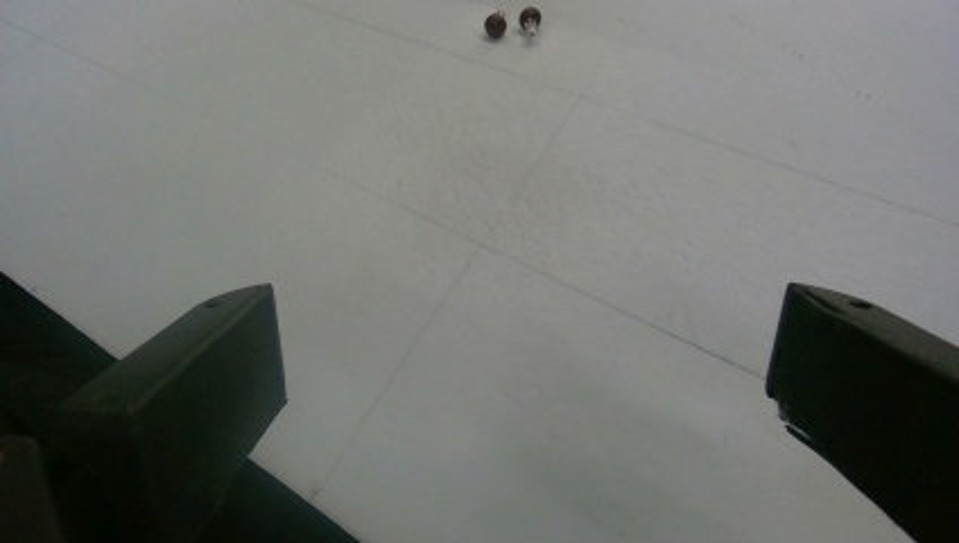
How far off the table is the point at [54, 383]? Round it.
0 centimeters

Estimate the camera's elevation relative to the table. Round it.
17 centimeters

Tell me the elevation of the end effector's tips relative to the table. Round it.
7 centimeters

